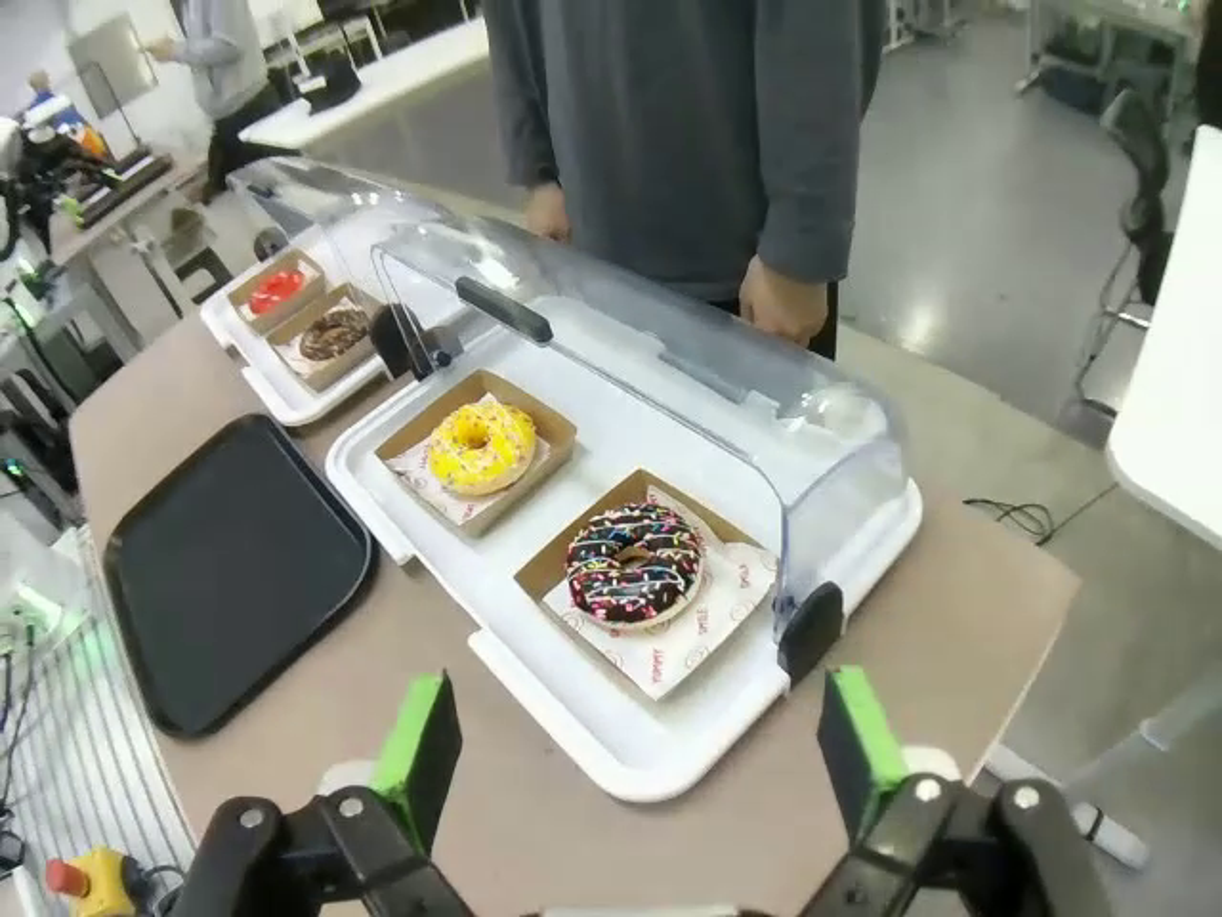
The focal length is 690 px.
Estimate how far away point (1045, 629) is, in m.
0.396
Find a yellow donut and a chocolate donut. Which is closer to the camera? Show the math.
Yellow donut: at (482, 447), depth ≈ 57.8 cm
Chocolate donut: at (634, 562), depth ≈ 46.0 cm
Comparison: 46.0 < 57.8
Closer to the camera: chocolate donut
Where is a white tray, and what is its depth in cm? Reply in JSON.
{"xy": [646, 749], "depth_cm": 39.4}
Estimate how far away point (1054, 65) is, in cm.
269.3
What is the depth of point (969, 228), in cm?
213.2
